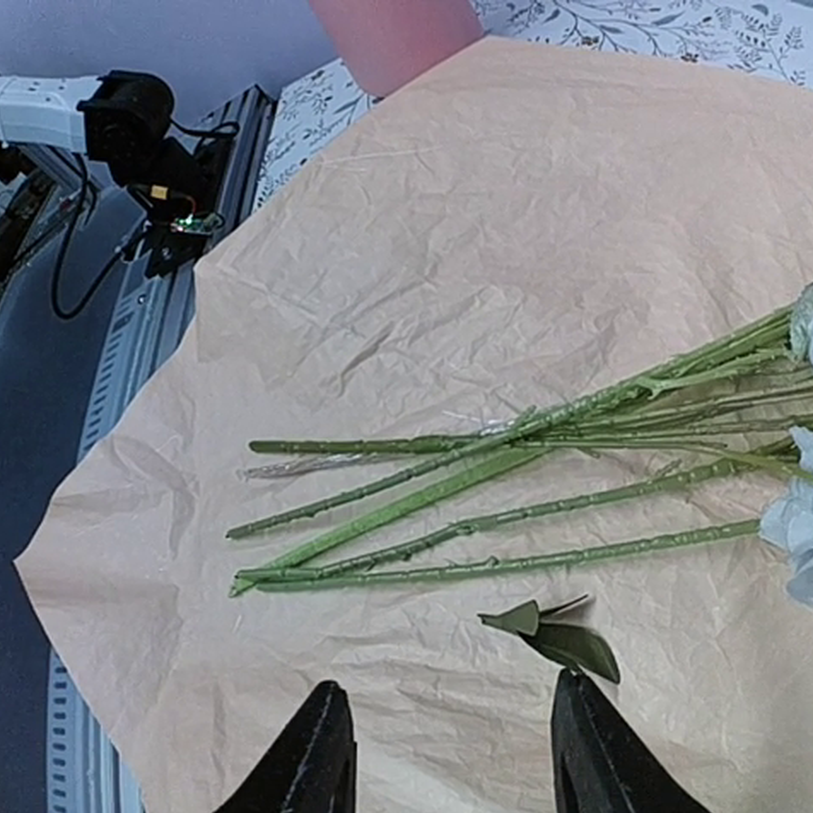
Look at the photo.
Which way should the paper at [547, 221] slide to reach the farther side edge of the photo, left or right?
Left
Looking through the wrist camera, on which side of the gripper would you not find the dark green leaf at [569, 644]: left or right?
Left
If you stood in front of the camera looking at it, would the dark green leaf be on your left?
Yes
